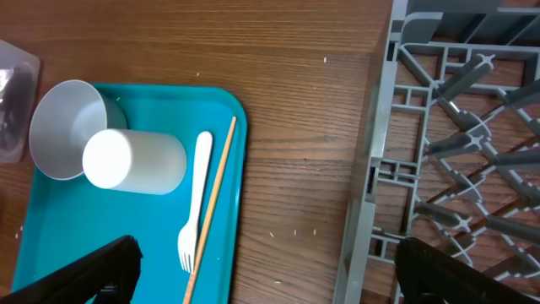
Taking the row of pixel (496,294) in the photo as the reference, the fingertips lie above it.
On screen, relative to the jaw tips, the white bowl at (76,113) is higher.
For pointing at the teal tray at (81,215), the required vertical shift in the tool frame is down.
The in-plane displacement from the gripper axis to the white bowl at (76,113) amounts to 25.8 centimetres to the left and 3.4 centimetres down.
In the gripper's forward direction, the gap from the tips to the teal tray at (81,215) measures 21.6 centimetres.
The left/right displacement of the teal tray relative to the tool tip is 24.7 centimetres to the left.
